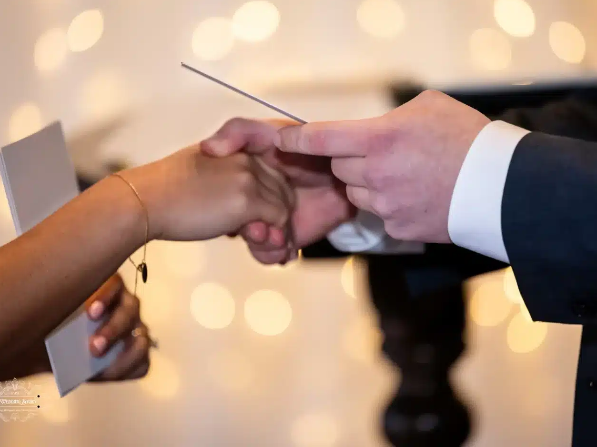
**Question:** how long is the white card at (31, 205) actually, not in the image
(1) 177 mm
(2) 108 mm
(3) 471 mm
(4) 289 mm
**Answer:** (1) 177 mm

